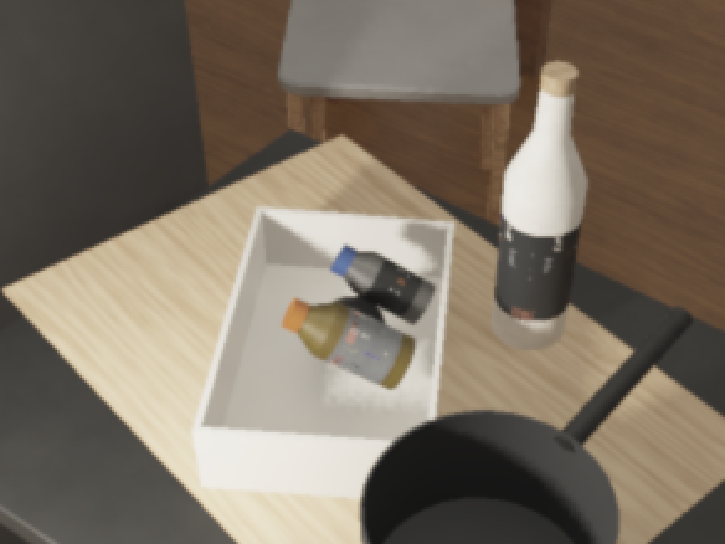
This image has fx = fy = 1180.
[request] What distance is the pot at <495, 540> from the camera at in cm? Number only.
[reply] 99.8
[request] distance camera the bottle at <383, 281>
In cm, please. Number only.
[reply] 111.3
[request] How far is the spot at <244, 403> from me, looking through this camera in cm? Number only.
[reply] 112.2
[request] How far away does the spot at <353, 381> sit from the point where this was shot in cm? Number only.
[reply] 114.1
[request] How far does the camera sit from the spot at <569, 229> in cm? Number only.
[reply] 107.7
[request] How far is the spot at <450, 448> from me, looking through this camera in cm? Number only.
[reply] 98.5
